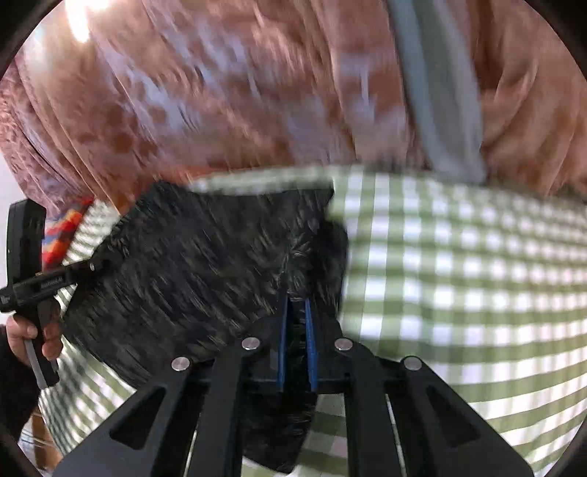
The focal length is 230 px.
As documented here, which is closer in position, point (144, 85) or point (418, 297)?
point (418, 297)

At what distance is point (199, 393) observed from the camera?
6.0 cm

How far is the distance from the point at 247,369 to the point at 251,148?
281 millimetres

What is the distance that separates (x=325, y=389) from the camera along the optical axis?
0.062 m

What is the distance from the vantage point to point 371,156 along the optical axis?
21.3 cm

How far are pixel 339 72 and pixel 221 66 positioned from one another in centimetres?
13.6

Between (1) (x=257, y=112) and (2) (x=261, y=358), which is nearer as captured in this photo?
(2) (x=261, y=358)

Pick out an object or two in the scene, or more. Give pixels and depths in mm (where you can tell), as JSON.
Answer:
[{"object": "striped multicoloured cloth", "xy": [62, 235]}, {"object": "grey strip", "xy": [440, 92], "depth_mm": 121}, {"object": "pants", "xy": [206, 268]}]

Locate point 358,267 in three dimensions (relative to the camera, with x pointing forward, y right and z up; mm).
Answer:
(165, 50, -16)

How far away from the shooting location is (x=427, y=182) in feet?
0.650

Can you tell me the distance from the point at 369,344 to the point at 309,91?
22.2cm

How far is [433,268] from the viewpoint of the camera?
14.7 centimetres

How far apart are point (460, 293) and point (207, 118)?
32.7 cm

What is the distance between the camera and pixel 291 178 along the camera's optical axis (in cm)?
26.6

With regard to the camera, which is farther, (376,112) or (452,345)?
(376,112)

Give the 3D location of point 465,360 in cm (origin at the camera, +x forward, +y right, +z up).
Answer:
(10.1, 11.2, -7.4)

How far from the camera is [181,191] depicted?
242mm

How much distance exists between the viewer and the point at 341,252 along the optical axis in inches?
6.55
